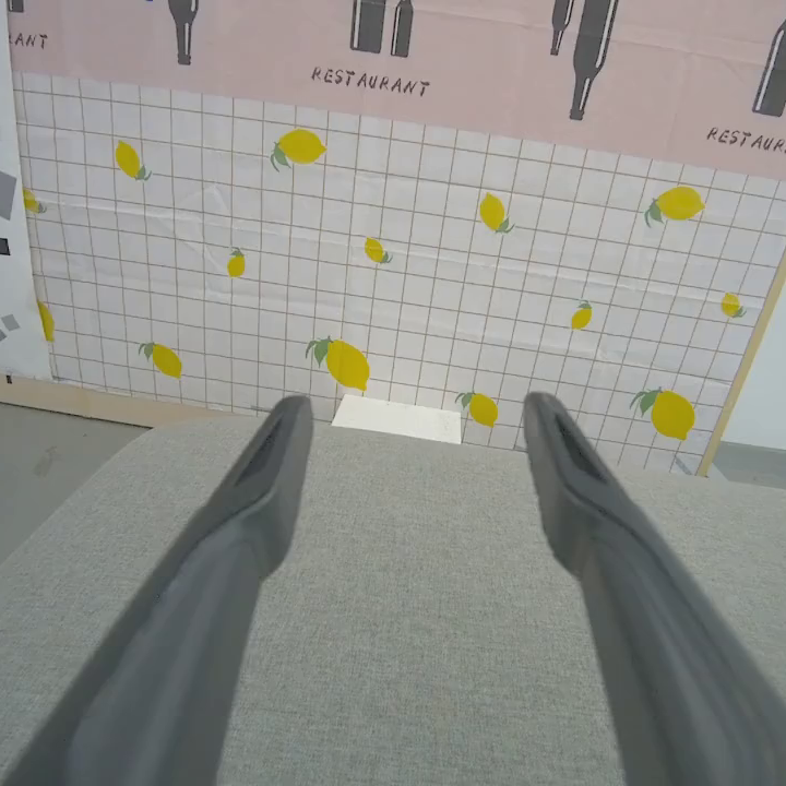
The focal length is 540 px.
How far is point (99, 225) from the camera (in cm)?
92.9
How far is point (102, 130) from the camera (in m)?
0.862
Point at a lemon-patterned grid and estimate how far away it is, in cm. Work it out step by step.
Pixel: (453, 298)
Edge pixels: (29, 226), (754, 325)
Apparent span = sqrt((754 - 29)**2 + (325 - 226)**2) = 732 px
Physical span ~ 126.6 cm
Depth = focal length * physical span / apparent span = 540 * 126.6 / 732 = 93.4 cm
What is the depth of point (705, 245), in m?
0.853
